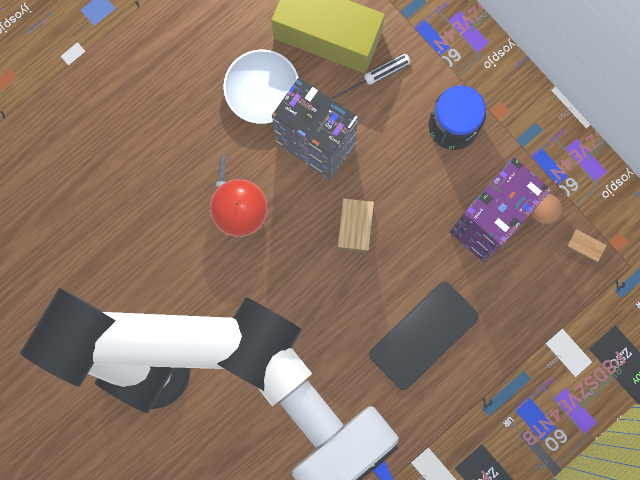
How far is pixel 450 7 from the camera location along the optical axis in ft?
8.10

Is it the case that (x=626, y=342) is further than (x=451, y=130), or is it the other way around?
(x=626, y=342)

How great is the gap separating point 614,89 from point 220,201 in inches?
35.97

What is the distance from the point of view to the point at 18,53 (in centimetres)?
245.9

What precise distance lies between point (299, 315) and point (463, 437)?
2.610 ft

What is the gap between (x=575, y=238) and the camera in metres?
1.68

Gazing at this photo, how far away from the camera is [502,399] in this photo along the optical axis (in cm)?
236.2

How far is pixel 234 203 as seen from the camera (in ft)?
5.33

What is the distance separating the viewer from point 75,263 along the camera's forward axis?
5.535 ft

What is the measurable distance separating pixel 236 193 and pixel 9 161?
342mm

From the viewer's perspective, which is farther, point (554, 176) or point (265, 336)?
point (554, 176)

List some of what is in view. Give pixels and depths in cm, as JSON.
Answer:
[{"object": "ball", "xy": [548, 210], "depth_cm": 165.3}]

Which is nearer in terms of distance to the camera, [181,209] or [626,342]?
[181,209]

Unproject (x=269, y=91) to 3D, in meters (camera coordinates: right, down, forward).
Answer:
(-0.072, -0.213, 1.715)

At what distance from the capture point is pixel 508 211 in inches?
59.66

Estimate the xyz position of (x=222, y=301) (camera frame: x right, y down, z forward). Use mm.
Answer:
(-137, 86, 1679)

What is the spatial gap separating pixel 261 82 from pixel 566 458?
1.07 m

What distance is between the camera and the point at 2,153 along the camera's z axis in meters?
1.71
